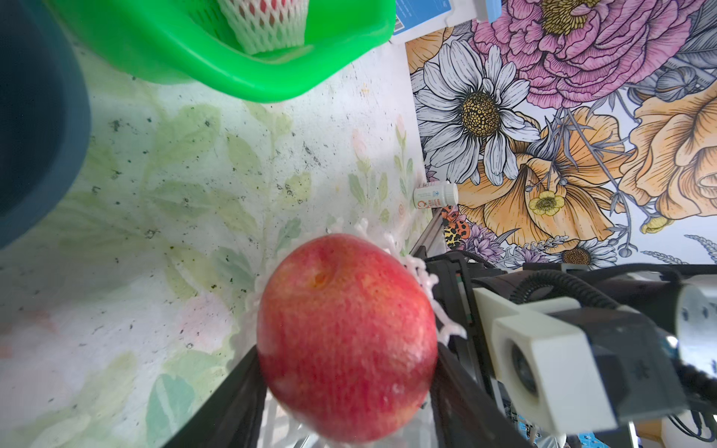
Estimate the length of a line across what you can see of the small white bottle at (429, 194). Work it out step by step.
Physical size ≈ 8.6 cm
Endpoints: (413, 195), (458, 193)
Apparent size = √((458 - 413)² + (195 - 193)²) = 45 px
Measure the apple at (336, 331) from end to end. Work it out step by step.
Physical size ≈ 6.0 cm
Endpoints: (267, 283), (426, 394)
Apparent size = √((426 - 267)² + (394 - 283)²) = 194 px
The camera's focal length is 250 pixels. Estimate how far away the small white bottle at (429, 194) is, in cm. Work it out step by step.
Distance = focal length × physical size / apparent size = 250 × 8.6 / 45 = 47.8 cm
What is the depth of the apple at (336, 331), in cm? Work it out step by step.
Distance = focal length × physical size / apparent size = 250 × 6.0 / 194 = 7.7 cm
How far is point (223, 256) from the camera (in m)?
0.181
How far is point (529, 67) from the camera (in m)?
0.533
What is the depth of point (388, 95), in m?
0.455
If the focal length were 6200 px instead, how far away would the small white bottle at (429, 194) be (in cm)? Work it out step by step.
Distance = focal length × physical size / apparent size = 6200 × 8.6 / 45 = 1184.9 cm
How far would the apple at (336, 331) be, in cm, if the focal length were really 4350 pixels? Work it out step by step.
Distance = focal length × physical size / apparent size = 4350 × 6.0 / 194 = 134.5 cm
